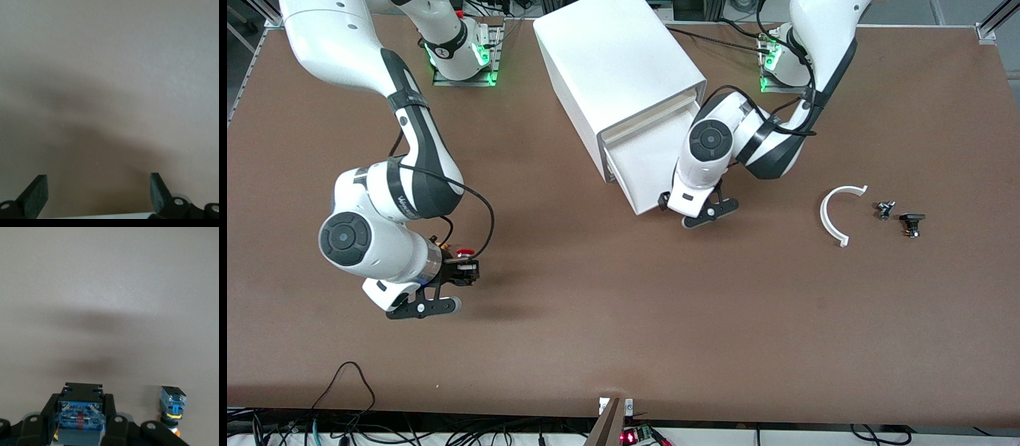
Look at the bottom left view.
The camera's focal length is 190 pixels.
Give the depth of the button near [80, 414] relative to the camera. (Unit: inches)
About 5.4 in.

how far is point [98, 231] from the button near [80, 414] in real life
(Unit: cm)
About 27.1 cm.

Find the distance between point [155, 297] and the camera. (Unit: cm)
About 31.0 cm.

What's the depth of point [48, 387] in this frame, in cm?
About 32.9 cm.

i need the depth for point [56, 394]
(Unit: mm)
About 150 mm.

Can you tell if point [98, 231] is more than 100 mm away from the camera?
Yes.

